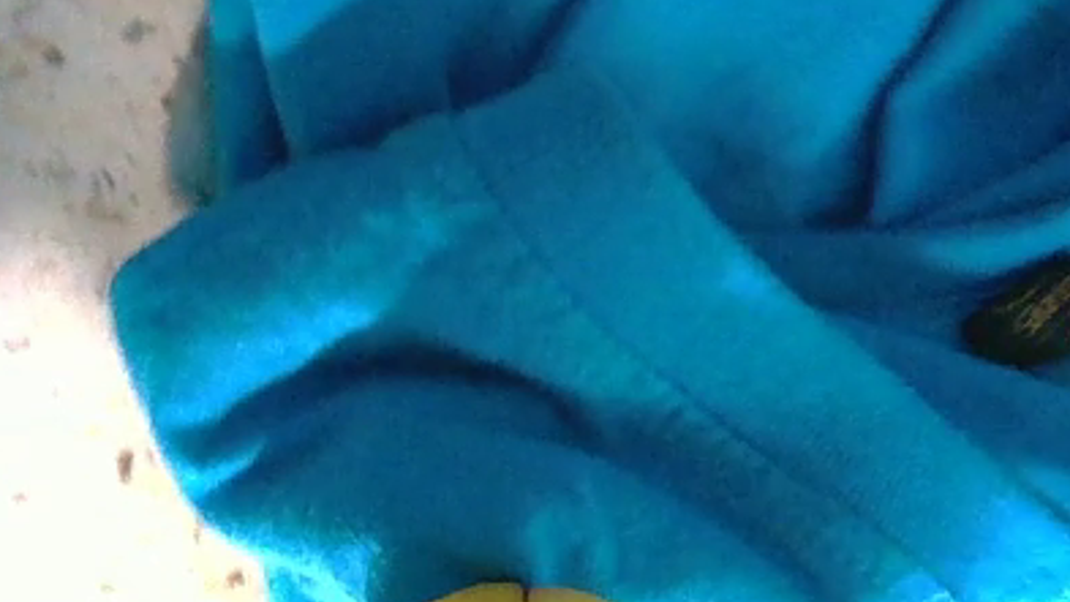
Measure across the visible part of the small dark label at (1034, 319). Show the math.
Actual size ≈ 1.3 cm
Endpoints: (1016, 274), (1051, 362)
Apparent size = √((1051 - 1016)² + (362 - 274)²) = 95 px
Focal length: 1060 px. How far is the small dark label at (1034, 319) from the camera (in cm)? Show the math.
Distance = focal length · actual size / apparent size = 1060 · 1.3 / 95 = 14.5 cm
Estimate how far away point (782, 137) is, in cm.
13.5
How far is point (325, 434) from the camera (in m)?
0.104
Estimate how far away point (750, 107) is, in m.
0.130
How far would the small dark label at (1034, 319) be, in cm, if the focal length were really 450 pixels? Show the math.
Distance = focal length · actual size / apparent size = 450 · 1.3 / 95 = 6.2 cm
